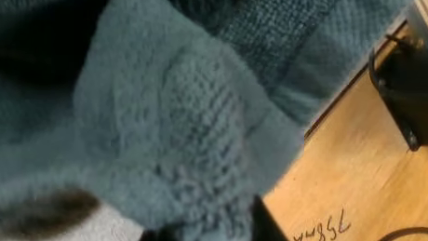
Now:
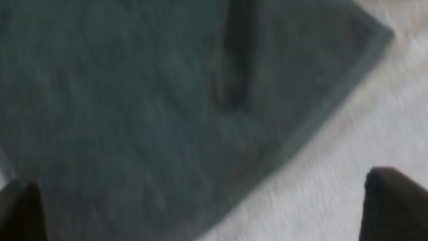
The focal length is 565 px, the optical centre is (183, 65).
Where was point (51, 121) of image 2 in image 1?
out of view
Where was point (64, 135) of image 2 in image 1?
out of view
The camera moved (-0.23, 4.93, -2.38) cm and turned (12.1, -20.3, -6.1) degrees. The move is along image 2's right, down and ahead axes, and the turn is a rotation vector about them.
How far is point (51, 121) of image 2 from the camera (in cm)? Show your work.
Same point in image 1: out of view, so can't triangulate
Depth by eye ≈ 35.6 cm
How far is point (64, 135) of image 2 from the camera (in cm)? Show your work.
Same point in image 1: out of view, so can't triangulate
Depth by eye ≈ 35.6 cm
